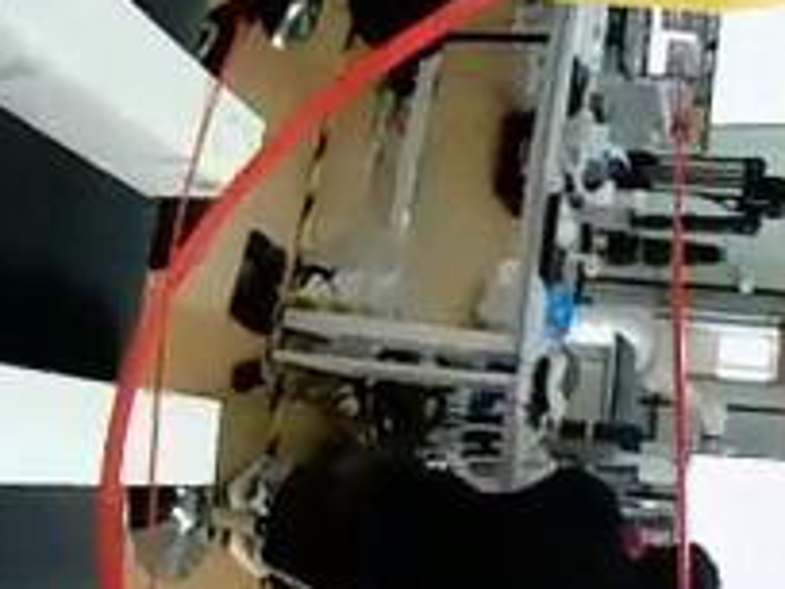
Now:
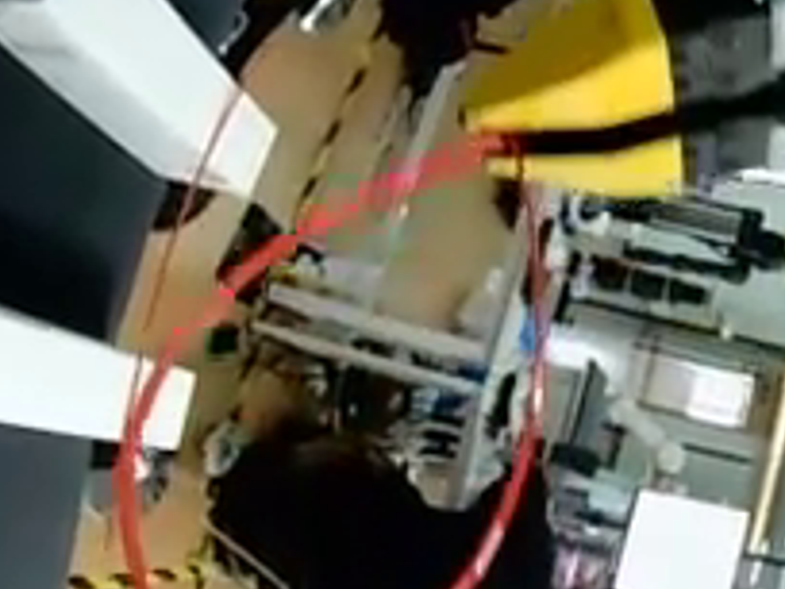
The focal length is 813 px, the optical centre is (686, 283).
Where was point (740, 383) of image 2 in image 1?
[766, 336]
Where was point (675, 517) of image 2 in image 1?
[729, 478]
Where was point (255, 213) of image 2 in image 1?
[257, 241]
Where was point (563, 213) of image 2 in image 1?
[569, 187]
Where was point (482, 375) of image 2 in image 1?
[514, 365]
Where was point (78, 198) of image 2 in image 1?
[62, 233]
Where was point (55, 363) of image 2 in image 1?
[60, 409]
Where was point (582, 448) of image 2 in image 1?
[624, 424]
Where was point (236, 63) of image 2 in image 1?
[212, 63]
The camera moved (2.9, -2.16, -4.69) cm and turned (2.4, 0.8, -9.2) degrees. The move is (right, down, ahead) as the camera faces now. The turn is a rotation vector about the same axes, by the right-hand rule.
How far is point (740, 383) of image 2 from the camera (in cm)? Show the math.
Match in image 1: (766, 336)
Lens distortion: small
Corrected for the turn = (766, 336) rotated by (-2.4, -0.8, 9.2) degrees = (743, 381)
Shift in x = 743 − 740 = 3 px, too small to triangulate
Estimated depth ≈ 618.1 cm
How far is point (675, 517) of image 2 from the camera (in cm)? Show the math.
Match in image 1: (729, 478)
Lens distortion: small
Corrected for the turn = (729, 478) rotated by (-2.4, -0.8, 9.2) degrees = (683, 518)
Shift in x = 683 − 675 = 8 px, too small to triangulate
Estimated depth ≈ 233.6 cm
